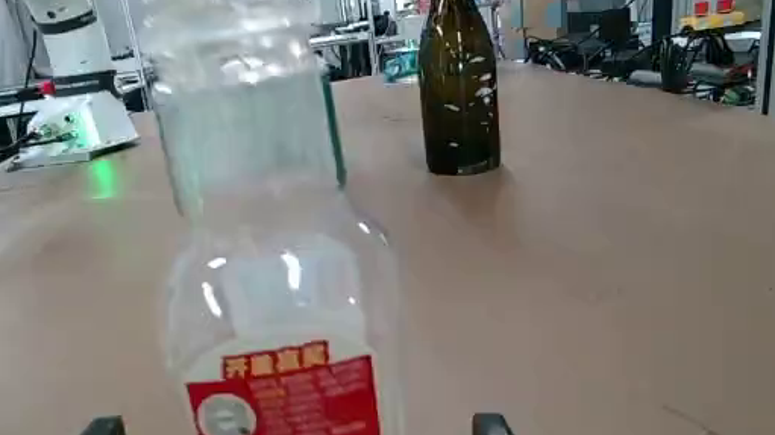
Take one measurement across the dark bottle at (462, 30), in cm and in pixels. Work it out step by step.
Real size ≈ 6.6 cm
Opposite edges: (424, 33), (486, 29)
Size in pixels = √((486 - 424)² + (33 - 29)²) = 62 px
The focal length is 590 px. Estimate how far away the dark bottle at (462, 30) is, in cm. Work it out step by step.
Distance = focal length × real size / size in pixels = 590 × 6.6 / 62 = 62.8 cm
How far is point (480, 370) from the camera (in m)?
0.310
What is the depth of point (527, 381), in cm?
29.5
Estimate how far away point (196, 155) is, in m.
0.120
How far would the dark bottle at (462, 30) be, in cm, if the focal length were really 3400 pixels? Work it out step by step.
Distance = focal length × real size / size in pixels = 3400 × 6.6 / 62 = 361.9 cm
